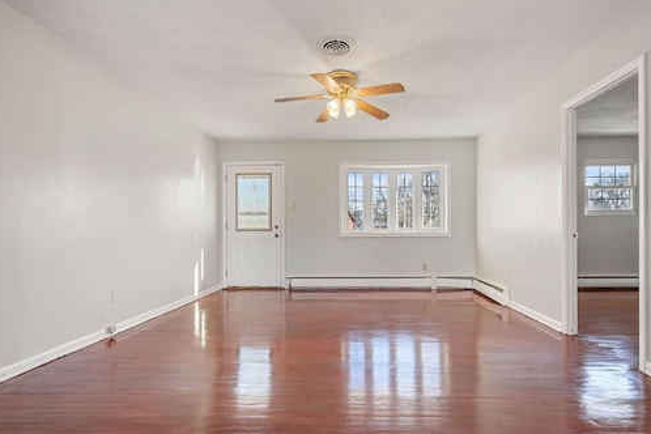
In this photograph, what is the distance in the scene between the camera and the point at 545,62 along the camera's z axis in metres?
3.48

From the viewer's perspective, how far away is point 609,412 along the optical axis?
2.02 meters

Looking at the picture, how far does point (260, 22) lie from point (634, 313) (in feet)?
16.4

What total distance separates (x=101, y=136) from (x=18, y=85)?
91 centimetres

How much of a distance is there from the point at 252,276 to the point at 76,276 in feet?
11.8

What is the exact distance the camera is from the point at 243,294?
247 inches

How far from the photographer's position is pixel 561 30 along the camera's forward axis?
9.61 ft

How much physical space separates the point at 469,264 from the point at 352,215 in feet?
7.04

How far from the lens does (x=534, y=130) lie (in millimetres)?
4294

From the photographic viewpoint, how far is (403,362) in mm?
2903

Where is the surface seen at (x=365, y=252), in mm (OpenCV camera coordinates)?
(687, 611, 6748)

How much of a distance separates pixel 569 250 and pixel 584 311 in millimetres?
1556

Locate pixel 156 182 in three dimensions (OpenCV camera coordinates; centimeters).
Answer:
(-193, -40, 474)

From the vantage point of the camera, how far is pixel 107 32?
3.10 metres

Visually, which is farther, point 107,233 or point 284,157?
point 284,157

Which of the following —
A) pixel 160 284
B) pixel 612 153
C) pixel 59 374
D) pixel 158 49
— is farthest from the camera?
pixel 612 153

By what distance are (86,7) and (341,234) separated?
186 inches

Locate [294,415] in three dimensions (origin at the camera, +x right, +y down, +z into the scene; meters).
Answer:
(-0.16, 1.04, 2.10)

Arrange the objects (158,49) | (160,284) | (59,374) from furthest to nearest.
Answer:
(160,284) → (158,49) → (59,374)

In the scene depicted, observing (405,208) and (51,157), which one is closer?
(51,157)

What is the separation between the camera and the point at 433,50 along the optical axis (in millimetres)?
3276

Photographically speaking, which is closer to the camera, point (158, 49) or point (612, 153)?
point (158, 49)

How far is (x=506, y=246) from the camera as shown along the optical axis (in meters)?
5.13
